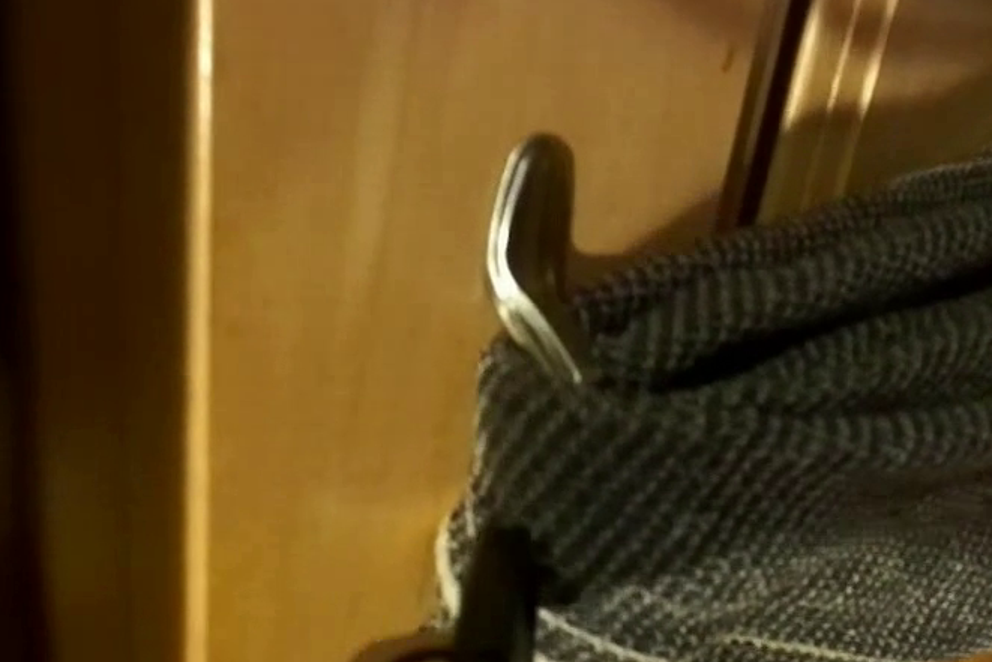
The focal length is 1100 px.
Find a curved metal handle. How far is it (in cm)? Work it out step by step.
Position in the image: (532, 236)
Edge pixels: (523, 141), (543, 371)
Span in the image = √((543 − 523)² + (371 − 141)²) = 231 px
Real span ≈ 3.5 cm
Distance = focal length × real span / span in the image = 1100 × 3.5 / 231 = 16.7 cm
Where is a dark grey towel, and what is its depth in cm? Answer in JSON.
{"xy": [938, 424], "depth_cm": 20.2}
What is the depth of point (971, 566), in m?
0.23
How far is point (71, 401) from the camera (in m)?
0.14
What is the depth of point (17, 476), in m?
0.14
